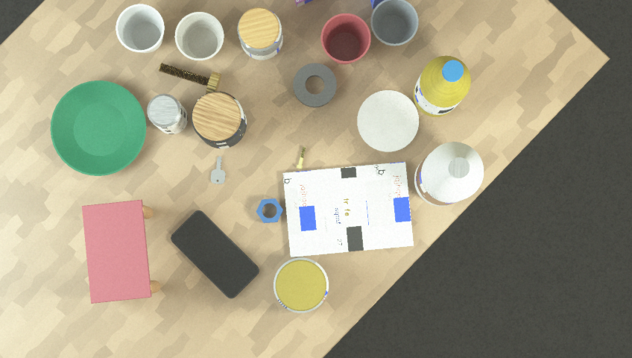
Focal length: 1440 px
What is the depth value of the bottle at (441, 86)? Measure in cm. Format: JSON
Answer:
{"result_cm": 215}
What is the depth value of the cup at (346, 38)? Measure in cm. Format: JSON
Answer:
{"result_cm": 239}
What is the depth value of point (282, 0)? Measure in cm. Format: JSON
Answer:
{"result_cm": 239}
